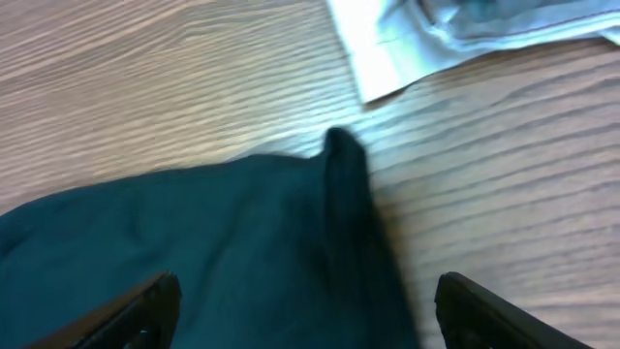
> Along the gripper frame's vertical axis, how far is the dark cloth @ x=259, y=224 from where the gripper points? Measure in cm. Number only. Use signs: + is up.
-3.8
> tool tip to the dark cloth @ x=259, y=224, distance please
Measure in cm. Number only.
10.4
